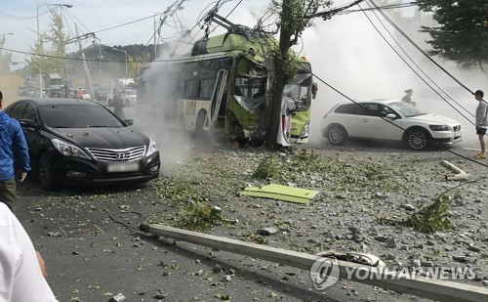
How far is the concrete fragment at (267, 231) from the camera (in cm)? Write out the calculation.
Endpoints: (257, 232), (278, 230)
Physical size ≈ 26.5 cm
Size in the image = √((278 - 257)² + (232 - 230)²) = 21 px
Focal length ≈ 440 px
Depth = focal length × physical size / size in the image = 440 × 26.5 / 21 = 555.2 cm
